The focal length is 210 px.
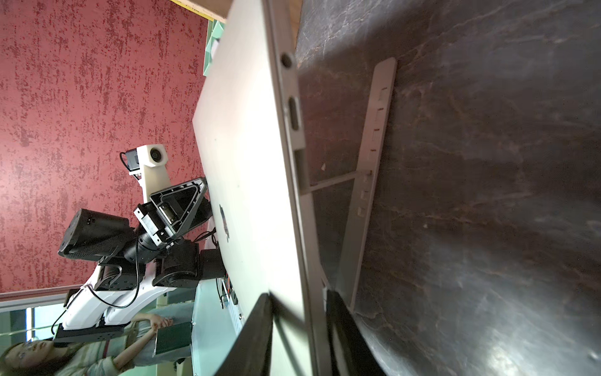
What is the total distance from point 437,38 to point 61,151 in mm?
828

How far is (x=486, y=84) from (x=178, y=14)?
0.75 m

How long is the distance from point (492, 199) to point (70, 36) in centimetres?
86.0

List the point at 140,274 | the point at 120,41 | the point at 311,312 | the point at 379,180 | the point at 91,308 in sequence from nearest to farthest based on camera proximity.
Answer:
the point at 311,312, the point at 379,180, the point at 140,274, the point at 91,308, the point at 120,41

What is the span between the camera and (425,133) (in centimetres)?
15.7

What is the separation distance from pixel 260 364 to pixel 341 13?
307 millimetres

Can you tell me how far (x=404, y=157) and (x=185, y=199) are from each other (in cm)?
28.8

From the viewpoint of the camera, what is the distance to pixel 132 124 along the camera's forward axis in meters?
0.59

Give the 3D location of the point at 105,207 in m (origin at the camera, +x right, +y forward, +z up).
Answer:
(-0.574, 0.614, -0.052)

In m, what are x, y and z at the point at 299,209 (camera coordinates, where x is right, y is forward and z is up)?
(0.000, 0.064, -0.006)

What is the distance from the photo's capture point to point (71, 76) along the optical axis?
0.52 metres

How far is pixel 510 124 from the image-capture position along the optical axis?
119 millimetres

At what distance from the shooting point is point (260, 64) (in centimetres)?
6.3

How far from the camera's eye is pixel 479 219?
0.419ft

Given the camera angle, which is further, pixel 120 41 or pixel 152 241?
pixel 120 41

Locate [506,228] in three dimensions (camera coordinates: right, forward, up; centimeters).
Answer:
(11.2, 11.8, -2.1)

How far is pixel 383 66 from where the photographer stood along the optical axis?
0.19 m

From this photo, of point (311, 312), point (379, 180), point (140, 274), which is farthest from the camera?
point (140, 274)

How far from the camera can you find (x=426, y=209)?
15.3cm

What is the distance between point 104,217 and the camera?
12.24 inches

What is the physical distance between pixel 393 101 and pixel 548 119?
0.09 m

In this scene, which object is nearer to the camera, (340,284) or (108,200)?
(340,284)

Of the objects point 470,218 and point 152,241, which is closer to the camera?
point 470,218
